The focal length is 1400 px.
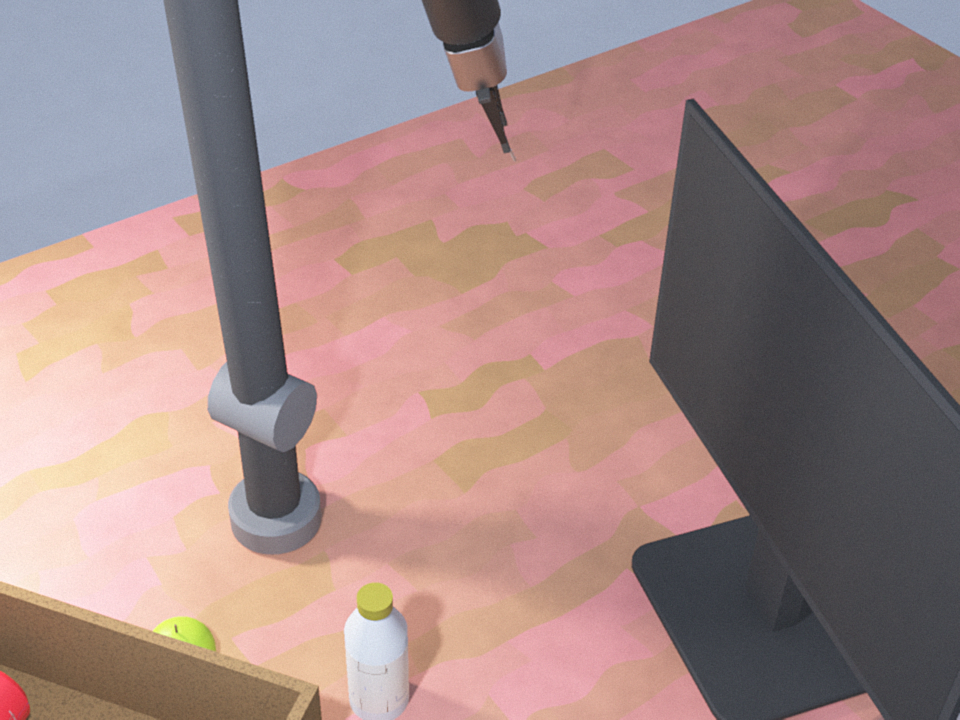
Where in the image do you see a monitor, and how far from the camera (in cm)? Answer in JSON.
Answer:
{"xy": [800, 465], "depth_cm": 116.1}

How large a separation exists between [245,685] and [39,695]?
229 mm

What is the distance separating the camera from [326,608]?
132.8cm

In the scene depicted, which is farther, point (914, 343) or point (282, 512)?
point (914, 343)

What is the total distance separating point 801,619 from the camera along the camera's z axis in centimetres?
131.9

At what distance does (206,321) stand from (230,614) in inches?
16.81

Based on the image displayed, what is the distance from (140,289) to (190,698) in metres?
0.627

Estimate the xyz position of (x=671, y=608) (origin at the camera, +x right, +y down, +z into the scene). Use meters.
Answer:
(0.181, 0.235, 1.325)

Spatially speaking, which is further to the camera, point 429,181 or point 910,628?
point 429,181

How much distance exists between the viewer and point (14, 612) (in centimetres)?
119.8

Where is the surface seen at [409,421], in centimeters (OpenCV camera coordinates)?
(-7.6, 6.6, 151.5)

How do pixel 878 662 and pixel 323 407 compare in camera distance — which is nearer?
pixel 878 662

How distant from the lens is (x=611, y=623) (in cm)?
132.3

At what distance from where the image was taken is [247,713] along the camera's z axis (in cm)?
117.0

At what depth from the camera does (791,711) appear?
4.084ft

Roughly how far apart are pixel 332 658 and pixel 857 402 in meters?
0.537

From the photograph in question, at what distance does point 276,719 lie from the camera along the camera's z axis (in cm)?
116.0

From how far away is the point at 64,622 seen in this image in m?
1.179
